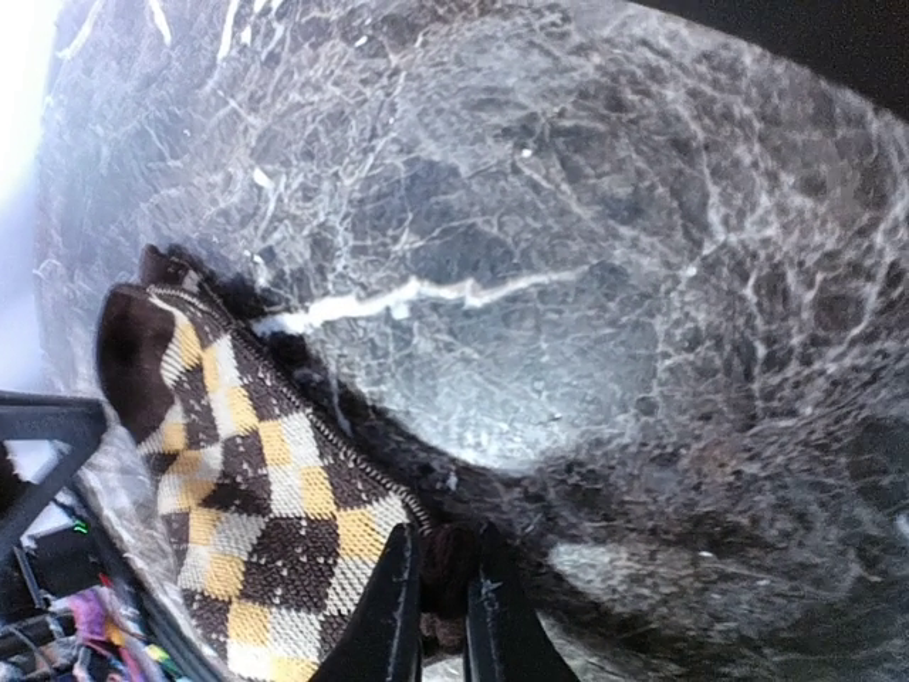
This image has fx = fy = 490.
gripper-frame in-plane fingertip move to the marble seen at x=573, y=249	2.1 cm right, then 6.8 cm up
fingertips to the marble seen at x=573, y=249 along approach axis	1.2 cm
